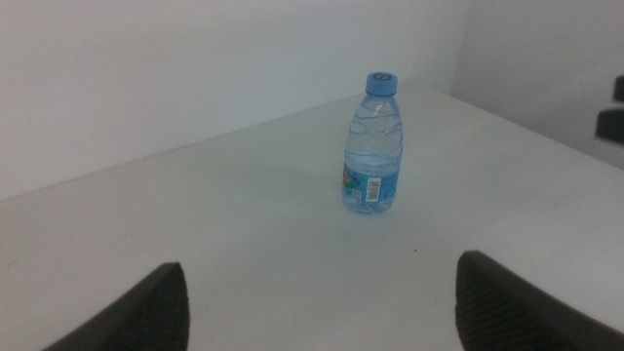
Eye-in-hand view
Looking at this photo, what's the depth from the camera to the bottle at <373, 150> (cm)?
47.6
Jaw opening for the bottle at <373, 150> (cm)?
6.1
